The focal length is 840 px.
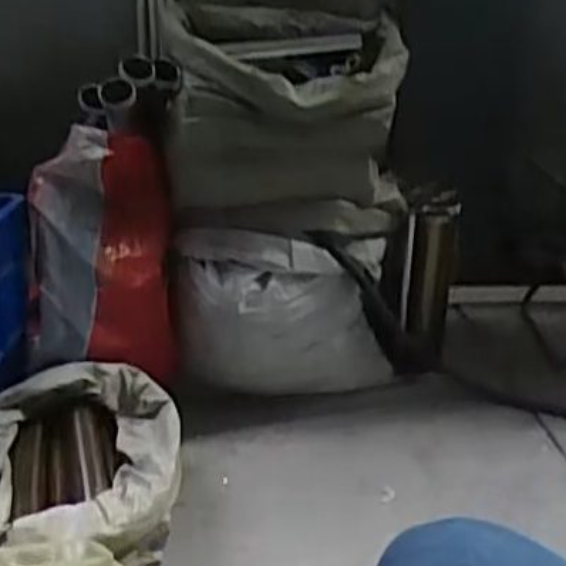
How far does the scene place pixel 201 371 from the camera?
1574mm

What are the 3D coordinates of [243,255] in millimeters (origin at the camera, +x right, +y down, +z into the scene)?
(-69, -48, 1465)

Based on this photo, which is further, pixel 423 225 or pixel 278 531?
pixel 423 225

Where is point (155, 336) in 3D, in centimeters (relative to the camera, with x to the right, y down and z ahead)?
(-23.2, 9.7, 151.6)

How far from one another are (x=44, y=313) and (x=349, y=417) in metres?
0.590

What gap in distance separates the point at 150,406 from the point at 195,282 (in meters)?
0.236

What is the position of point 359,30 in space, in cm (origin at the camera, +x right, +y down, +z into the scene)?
(14.2, -47.2, 158.6)

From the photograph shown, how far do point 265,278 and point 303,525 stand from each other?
438mm

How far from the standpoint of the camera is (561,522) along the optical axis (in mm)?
1341

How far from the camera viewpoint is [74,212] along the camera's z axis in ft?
4.962

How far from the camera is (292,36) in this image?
1574mm

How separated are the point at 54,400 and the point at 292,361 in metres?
0.420

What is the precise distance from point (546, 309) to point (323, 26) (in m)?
0.916

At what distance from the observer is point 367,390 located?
158.4 centimetres

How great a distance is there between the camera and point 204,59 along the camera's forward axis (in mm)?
1421

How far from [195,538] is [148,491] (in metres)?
0.282

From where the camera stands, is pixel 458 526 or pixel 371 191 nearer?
pixel 458 526

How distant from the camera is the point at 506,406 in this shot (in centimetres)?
157.7

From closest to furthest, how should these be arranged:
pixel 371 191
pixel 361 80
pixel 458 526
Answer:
pixel 458 526, pixel 361 80, pixel 371 191

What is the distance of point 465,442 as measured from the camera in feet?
4.937

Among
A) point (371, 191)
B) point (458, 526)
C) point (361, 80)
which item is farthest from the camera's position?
point (371, 191)

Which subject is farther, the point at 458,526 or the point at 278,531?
the point at 278,531

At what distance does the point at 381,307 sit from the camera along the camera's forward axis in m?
1.749
